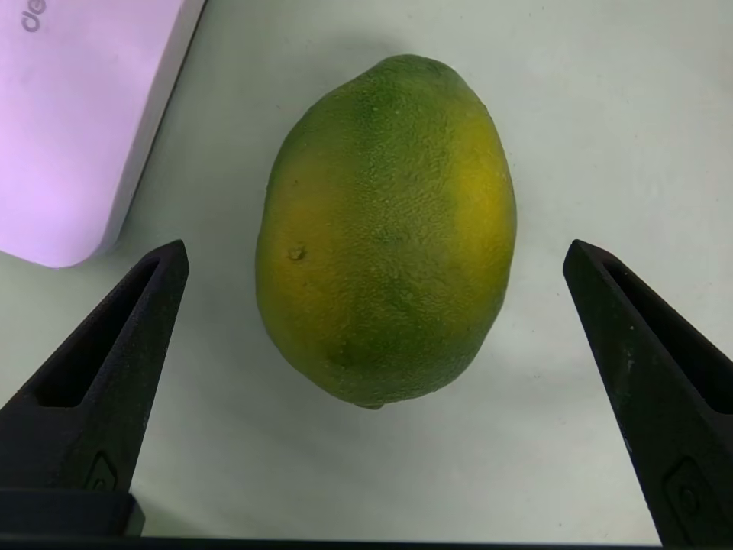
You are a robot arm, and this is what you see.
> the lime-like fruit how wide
Approximately 5.5 centimetres.
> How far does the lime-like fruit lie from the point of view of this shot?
The camera is 9.5 centimetres from the lime-like fruit.
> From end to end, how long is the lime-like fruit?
Best guess, 8.0 centimetres.
